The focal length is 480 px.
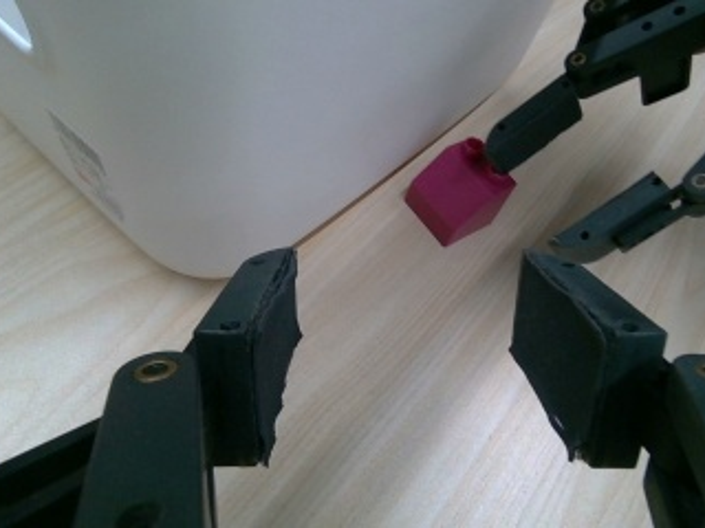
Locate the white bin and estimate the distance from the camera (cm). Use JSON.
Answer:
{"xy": [230, 100], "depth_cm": 11.6}

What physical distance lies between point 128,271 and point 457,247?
138mm

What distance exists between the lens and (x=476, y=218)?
212 millimetres

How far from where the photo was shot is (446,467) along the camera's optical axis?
0.542 ft

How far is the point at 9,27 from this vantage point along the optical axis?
0.121m

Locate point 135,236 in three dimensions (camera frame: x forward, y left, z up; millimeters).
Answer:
(167, 75, 9)

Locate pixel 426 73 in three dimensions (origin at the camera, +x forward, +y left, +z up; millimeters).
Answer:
(182, -28, 73)

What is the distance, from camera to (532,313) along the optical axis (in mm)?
95

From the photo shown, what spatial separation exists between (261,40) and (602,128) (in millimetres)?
250

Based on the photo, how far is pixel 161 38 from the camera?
0.098 metres

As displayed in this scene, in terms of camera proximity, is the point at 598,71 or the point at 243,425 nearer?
the point at 243,425

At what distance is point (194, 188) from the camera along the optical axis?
0.137 meters

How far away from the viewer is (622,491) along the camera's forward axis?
0.170 meters

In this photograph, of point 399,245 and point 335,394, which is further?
point 399,245

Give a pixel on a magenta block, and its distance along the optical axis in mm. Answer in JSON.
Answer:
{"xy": [457, 192], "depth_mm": 206}

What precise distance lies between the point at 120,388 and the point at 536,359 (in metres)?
0.074

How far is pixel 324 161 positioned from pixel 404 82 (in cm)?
4.2

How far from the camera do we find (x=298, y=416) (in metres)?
0.167

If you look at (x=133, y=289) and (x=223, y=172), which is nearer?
(x=223, y=172)
